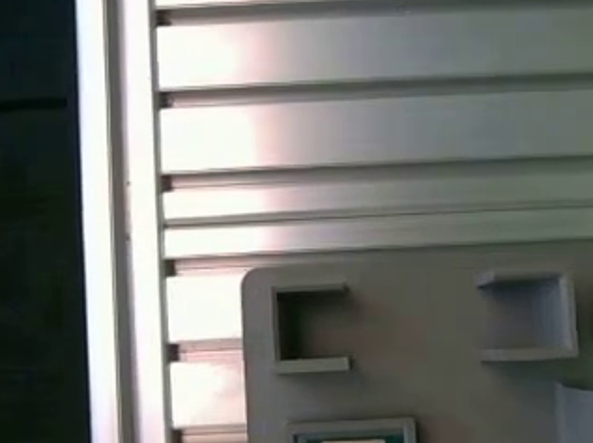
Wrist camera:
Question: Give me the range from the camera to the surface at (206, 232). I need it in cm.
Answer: 35

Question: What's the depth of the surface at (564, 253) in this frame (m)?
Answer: 0.34

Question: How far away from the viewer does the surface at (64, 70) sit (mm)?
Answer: 1244

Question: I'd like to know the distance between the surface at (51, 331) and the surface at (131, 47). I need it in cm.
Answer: 90

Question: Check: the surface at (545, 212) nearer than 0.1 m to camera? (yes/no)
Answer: No.

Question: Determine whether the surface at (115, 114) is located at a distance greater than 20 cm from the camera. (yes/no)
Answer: Yes.

